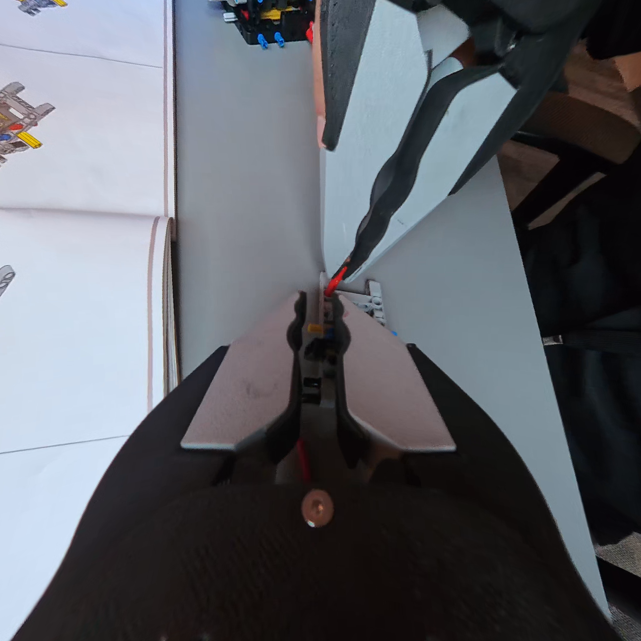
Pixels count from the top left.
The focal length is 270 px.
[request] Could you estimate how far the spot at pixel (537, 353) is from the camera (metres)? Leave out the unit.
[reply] 0.20
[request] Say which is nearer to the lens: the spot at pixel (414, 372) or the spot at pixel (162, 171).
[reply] spot at pixel (414, 372)
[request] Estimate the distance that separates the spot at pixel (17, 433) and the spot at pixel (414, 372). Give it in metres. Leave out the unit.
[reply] 0.17
